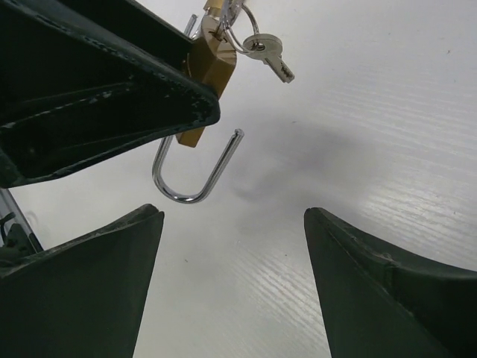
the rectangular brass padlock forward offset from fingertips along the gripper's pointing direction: 0.026 meters
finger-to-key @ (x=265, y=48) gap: 0.082 meters
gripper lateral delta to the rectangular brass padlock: left by 0.009 meters
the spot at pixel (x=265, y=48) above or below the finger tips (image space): above
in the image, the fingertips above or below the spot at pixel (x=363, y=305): above
